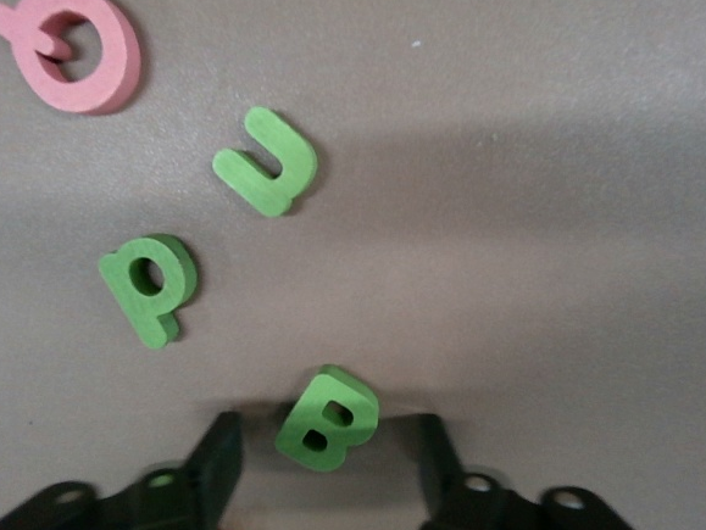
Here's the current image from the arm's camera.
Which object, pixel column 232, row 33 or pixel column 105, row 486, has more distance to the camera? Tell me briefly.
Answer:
Pixel column 105, row 486 is farther.
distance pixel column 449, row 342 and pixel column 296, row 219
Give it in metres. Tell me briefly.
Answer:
My estimate is 0.060 meters.
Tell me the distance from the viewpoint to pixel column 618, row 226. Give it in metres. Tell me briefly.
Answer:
Close to 0.133 meters.
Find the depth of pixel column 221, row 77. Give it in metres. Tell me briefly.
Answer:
Pixel column 221, row 77 sits about 0.134 meters away.
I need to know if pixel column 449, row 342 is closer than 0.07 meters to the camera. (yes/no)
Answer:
no
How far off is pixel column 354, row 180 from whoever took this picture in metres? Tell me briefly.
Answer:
Pixel column 354, row 180 sits about 0.137 meters away.
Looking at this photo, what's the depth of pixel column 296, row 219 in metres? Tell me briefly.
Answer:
Approximately 0.141 meters.
